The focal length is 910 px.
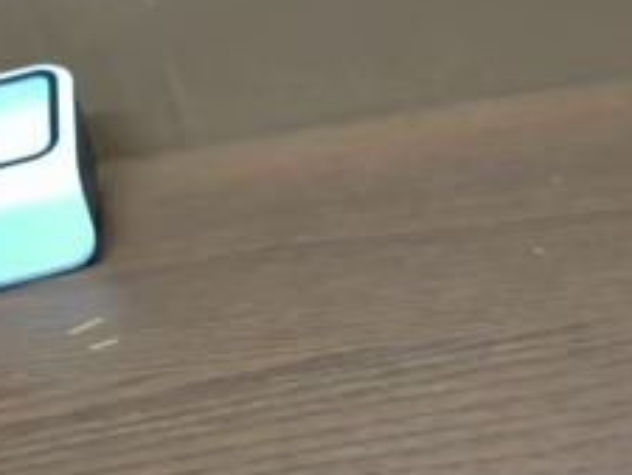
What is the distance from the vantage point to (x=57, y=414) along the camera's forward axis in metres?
0.408

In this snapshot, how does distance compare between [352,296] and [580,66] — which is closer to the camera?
[352,296]

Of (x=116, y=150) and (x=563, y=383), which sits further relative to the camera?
(x=116, y=150)

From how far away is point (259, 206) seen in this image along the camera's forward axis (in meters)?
0.542

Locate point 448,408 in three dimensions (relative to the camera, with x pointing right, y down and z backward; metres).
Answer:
(0.051, 0.067, -0.363)

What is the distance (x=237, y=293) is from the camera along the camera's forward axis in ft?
1.520

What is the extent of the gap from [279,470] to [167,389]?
80 mm

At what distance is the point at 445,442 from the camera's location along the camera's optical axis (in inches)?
13.70

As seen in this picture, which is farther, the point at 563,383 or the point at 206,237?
the point at 206,237

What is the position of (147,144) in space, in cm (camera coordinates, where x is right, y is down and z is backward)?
(-12.1, -6.7, -64.9)

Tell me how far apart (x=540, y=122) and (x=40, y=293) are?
0.314 m

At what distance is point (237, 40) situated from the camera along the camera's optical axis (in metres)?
0.603

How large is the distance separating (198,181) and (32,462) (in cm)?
24.8

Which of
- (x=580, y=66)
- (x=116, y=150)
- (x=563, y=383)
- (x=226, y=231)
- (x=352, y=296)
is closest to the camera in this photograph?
(x=563, y=383)

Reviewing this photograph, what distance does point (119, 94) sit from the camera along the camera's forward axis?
63.0 centimetres

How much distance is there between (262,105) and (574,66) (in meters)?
0.209

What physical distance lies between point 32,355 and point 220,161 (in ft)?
0.681

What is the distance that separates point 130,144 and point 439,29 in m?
0.232

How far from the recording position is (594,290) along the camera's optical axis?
408 millimetres

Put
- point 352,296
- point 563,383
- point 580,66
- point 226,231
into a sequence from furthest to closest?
point 580,66, point 226,231, point 352,296, point 563,383

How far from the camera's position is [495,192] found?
49.9 centimetres

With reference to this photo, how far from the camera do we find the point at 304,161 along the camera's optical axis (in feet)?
1.915

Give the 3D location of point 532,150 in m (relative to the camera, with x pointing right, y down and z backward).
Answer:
(0.125, -0.051, -0.532)
